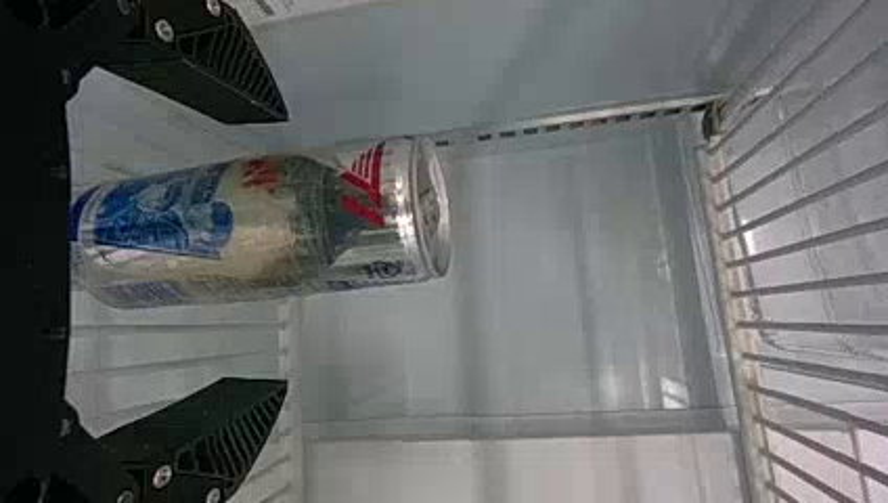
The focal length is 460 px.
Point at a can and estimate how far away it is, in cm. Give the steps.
Pixel: (279, 225)
Edges: (251, 160), (267, 299)
Span in pixels = √((267 − 251)² + (299 − 160)²) = 140 px
Real span ≈ 4.9 cm
Depth = focal length × real span ÷ span in pixels = 460 × 4.9 ÷ 140 = 16.1 cm
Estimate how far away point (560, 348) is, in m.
0.297
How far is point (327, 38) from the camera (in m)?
0.186
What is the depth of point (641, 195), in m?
0.299
